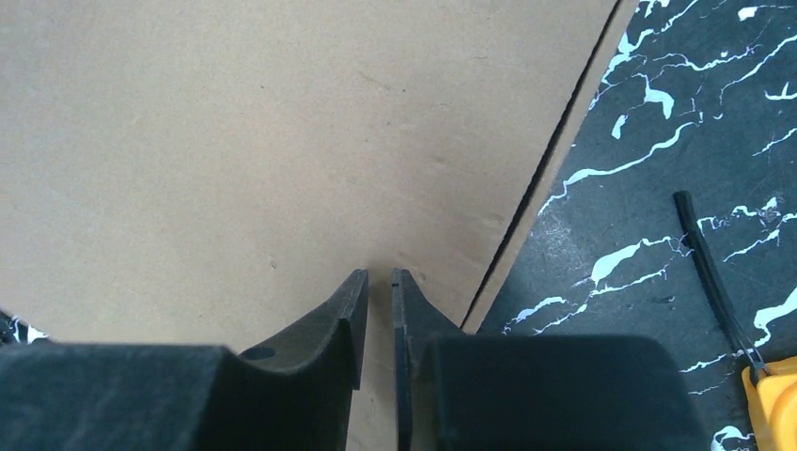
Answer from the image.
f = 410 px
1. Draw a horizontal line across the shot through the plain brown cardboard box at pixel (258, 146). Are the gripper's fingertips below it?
Yes.
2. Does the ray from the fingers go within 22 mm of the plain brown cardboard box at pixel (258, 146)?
No.
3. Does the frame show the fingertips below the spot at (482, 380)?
No.
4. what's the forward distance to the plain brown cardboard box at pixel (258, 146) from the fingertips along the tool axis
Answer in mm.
~45 mm.
